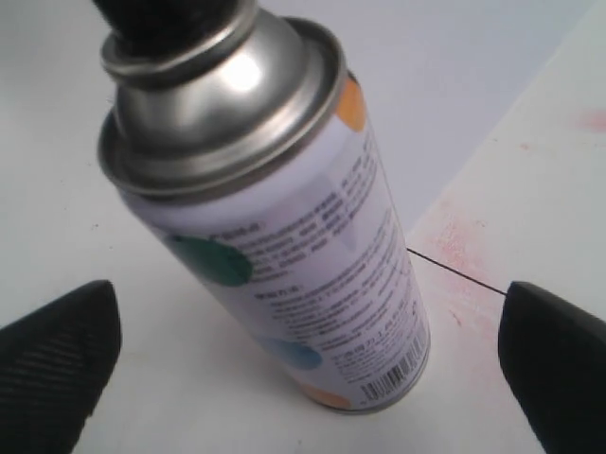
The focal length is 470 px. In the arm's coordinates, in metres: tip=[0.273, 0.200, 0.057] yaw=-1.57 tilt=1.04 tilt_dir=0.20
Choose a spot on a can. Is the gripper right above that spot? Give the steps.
Can: pixel (285, 228)
Spot straight below the gripper: (317, 351)
Gap right in the picture ≈ 0.007 m, ignoring height (the point only appears left of the landing spot because of the viewpoint)
Gap up in the picture ≈ 0.008 m
Picture right, in the arm's axes = (cos(yaw), sin(yaw)) = (cos(-1.57), sin(-1.57)) = (0.001, -1.000)
Picture up, in the arm's axes = (-sin(yaw), cos(yaw)) = (1.000, 0.001)
Move = gap right · picture right + gap up · picture up = 0.007 · (0.001, -1.000) + 0.008 · (1.000, 0.001) = (0.008, -0.007) m
New position = tip + move = (0.273, 0.200) + (0.008, -0.007) = (0.281, 0.193) m
Length of the move = √(0.008² + (-0.007)²) = 0.011 m
Lined up (within 0.02 m)? 0.011 < 0.02, so yes
